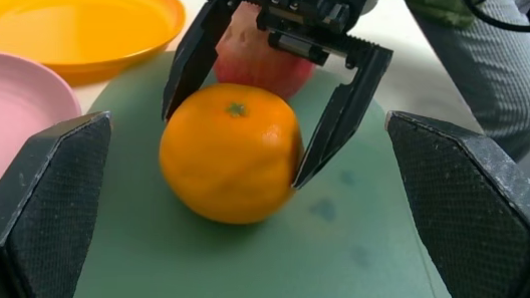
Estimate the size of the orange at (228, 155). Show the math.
Physical size ≈ 6.8 cm
Edge pixels: (215, 219), (244, 85)
Size in pixels = √((244 − 215)² + (219 − 85)²) = 137 px
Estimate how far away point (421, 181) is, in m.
0.09
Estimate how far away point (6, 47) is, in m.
0.33
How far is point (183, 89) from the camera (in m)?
0.22
